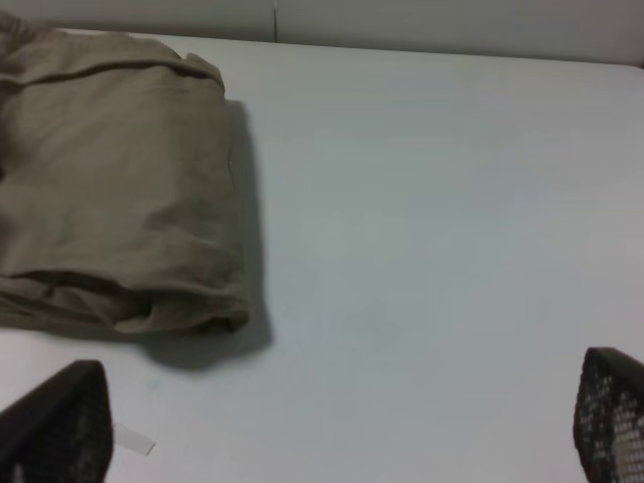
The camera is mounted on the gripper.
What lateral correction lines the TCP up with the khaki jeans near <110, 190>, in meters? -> My estimate is 0.136 meters to the left.
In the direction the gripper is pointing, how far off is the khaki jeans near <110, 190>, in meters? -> 0.270 meters in the pointing direction.
